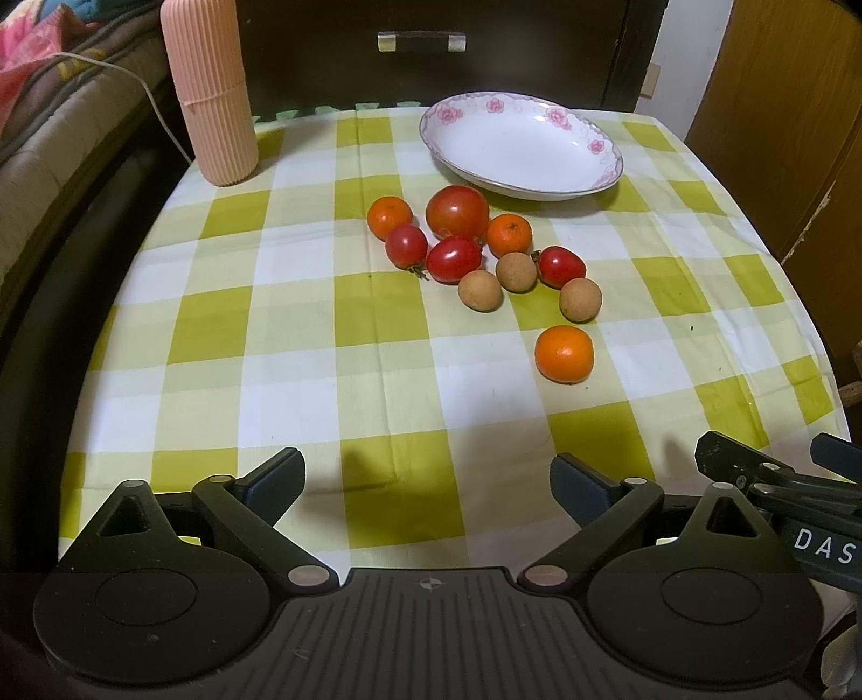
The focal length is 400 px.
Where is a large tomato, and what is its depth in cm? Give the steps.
Location: (457, 211)
Opposite edges: (425, 211), (489, 214)
Apparent size = sqrt((489 - 425)**2 + (214 - 211)**2) = 64 px
Actual size ~ 4.2 cm
Distance from the camera = focal length * actual size / apparent size = 400 * 4.2 / 64 = 26.2 cm
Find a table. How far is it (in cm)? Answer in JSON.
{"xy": [302, 377], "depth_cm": 21.8}
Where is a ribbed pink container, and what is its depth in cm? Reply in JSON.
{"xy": [209, 92], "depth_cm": 22.0}
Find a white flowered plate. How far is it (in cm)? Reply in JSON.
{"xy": [604, 178], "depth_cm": 29.2}
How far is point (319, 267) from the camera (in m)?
0.26
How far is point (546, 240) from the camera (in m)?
0.28
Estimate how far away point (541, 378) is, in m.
0.23
